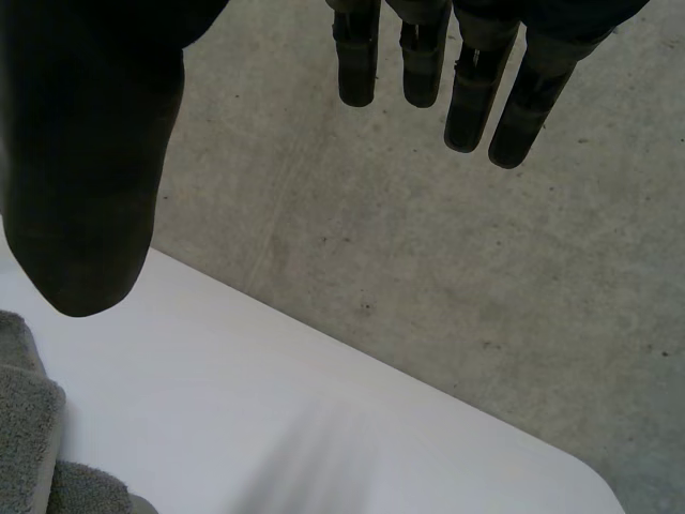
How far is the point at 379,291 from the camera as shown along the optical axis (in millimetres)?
713

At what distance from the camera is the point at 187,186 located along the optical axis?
76.9 centimetres

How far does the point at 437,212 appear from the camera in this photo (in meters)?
0.673

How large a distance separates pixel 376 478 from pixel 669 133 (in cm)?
60.1

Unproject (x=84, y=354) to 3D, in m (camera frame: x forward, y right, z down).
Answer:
(0.453, -0.276, 0.110)

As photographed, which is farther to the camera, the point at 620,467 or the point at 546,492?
the point at 620,467

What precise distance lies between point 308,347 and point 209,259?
25.9cm

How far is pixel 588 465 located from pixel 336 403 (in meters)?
0.440

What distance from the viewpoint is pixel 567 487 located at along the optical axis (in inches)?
22.56

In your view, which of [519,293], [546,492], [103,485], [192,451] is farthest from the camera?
[519,293]

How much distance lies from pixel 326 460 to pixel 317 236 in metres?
0.382

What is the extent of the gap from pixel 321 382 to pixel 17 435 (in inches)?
14.64

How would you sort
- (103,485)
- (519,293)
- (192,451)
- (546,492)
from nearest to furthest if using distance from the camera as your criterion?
1. (103,485)
2. (192,451)
3. (546,492)
4. (519,293)

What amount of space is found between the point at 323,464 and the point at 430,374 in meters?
0.334

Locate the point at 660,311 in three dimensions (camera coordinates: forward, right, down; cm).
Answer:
(61.7, 47.6, 8.5)

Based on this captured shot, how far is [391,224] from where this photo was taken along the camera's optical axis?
69.3 centimetres

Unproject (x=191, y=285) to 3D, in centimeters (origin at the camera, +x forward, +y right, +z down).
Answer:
(72.0, -25.2, 5.4)

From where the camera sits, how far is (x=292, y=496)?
0.368m

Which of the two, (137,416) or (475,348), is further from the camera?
(475,348)

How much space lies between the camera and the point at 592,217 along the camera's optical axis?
0.621 m

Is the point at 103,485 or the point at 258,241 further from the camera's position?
the point at 258,241

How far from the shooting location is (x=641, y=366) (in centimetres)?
63.3

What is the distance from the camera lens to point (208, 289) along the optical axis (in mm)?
731
